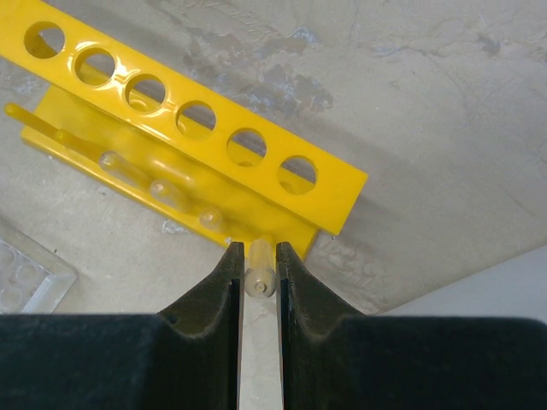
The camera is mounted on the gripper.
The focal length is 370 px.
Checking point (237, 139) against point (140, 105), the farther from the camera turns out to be point (237, 139).
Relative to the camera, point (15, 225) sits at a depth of 27.3 centimeters.
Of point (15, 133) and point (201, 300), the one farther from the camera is point (15, 133).
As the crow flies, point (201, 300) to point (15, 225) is 25.8 centimeters.
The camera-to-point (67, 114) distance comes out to 27.1 centimeters.
